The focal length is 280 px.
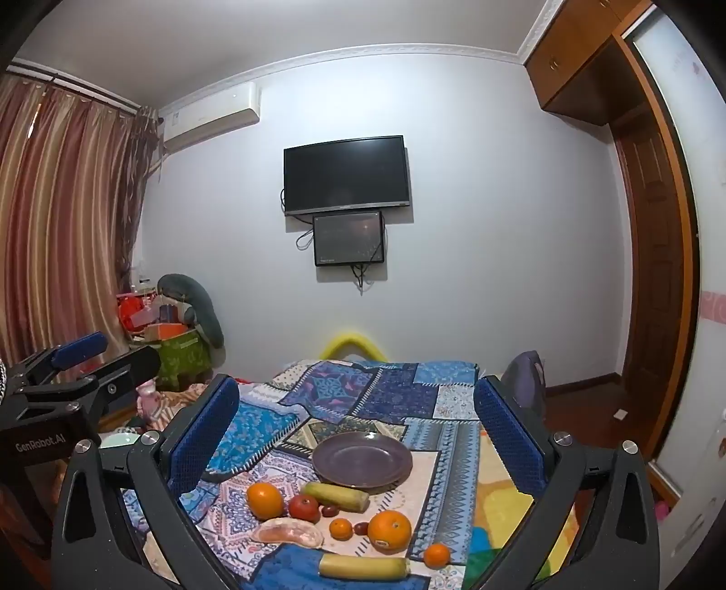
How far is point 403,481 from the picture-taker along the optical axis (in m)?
0.43

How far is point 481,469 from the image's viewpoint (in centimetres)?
42.7

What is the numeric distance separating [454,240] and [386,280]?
18.39 inches

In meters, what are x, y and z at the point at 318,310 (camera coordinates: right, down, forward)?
(-0.217, 0.061, 1.691)

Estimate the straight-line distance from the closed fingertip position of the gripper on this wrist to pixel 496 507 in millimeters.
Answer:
426

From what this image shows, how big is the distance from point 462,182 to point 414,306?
80.2 centimetres

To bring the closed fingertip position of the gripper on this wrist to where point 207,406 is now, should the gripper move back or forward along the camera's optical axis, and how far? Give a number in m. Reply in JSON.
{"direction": "back", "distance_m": 0.047}

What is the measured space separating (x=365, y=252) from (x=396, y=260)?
0.19m

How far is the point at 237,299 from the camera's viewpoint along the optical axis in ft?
5.74

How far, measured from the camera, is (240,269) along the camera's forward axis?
5.660 feet

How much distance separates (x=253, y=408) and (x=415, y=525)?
1.669 feet

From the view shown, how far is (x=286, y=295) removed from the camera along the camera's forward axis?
1704mm

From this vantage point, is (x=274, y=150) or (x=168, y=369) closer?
(x=168, y=369)

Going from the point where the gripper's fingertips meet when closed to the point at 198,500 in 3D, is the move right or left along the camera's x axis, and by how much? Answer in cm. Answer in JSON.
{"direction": "left", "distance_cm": 27.6}

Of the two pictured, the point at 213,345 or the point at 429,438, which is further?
the point at 213,345

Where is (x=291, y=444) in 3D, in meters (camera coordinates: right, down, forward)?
(-0.141, 0.319, 0.555)

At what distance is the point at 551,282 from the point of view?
1.47 m

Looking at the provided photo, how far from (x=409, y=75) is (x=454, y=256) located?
128.6 cm

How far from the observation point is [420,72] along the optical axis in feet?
4.59

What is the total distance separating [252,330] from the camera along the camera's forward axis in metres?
1.76

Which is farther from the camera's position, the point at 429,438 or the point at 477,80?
the point at 477,80

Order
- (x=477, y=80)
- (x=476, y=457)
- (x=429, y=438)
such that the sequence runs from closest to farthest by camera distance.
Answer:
(x=476, y=457) < (x=429, y=438) < (x=477, y=80)

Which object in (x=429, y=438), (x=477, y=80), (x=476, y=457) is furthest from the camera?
(x=477, y=80)

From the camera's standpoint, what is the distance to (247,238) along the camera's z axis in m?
1.69

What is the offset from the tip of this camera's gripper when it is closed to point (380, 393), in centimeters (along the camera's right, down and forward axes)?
(7.5, 23.8, 67.0)

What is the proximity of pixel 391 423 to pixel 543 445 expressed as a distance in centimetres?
65.1

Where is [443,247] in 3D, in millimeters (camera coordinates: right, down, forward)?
(512, -305, 1545)
